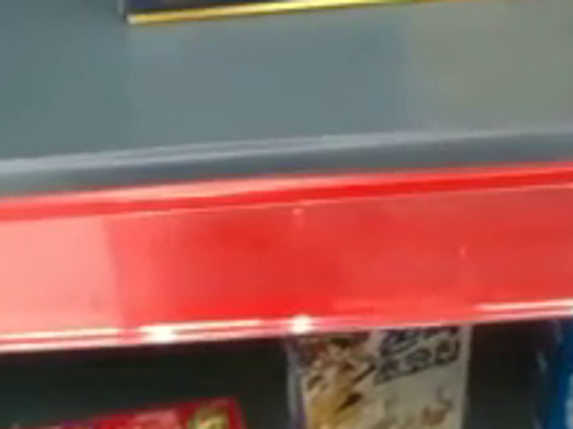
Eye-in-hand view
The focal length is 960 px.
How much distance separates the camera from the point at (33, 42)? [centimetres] 30.5cm
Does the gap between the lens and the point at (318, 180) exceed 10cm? Yes
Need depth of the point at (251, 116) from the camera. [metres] 0.271m
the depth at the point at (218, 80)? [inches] 11.2in
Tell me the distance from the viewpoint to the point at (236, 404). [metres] 0.577m
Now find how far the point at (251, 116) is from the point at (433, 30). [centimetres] 7.1cm
